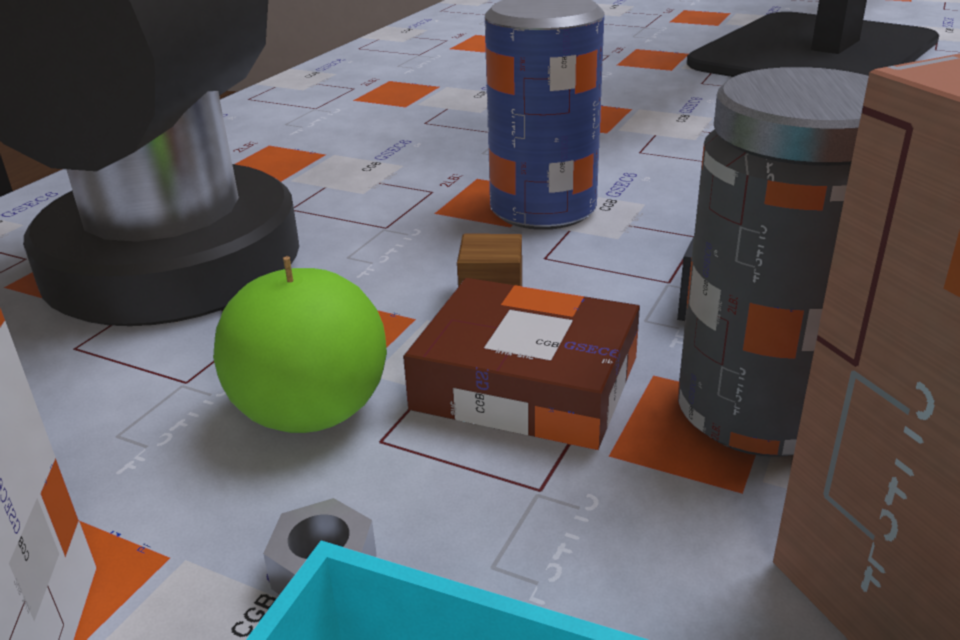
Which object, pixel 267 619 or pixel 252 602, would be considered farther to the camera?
pixel 252 602

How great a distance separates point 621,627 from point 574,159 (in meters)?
0.292

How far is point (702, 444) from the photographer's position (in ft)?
1.162

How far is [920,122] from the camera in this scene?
20.3 centimetres

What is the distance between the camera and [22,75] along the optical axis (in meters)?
0.393

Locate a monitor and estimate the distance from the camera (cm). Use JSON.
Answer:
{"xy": [826, 47], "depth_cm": 79.0}

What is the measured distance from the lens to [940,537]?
0.746 feet

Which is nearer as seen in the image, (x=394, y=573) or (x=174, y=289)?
(x=394, y=573)

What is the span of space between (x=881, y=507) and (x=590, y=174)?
12.14 inches

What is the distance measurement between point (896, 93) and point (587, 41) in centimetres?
28.5

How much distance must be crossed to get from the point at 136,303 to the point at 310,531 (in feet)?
0.620

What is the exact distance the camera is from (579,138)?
498 millimetres

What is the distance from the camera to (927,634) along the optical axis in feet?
0.788

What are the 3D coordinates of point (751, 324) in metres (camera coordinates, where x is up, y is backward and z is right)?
(-0.002, -0.314, 0.096)

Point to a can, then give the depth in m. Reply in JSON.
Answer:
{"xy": [544, 110], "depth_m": 0.484}

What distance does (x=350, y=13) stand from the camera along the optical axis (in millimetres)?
3519

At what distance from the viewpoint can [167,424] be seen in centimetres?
37.7

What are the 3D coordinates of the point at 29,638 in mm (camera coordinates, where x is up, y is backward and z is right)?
(-90, -251, -128)

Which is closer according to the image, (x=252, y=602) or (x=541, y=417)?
(x=252, y=602)
